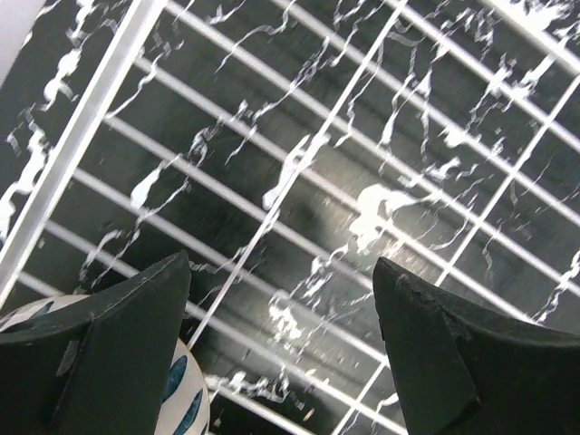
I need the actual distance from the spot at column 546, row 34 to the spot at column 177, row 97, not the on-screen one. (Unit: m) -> About 0.206 metres apart.
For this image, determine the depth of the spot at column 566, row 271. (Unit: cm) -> I'd say 21.5 centimetres.
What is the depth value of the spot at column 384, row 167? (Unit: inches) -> About 7.9 inches.
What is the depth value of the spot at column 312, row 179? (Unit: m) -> 0.200 metres or so.
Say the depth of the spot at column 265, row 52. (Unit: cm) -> That's 18.9 centimetres.
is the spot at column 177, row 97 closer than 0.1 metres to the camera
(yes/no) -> no
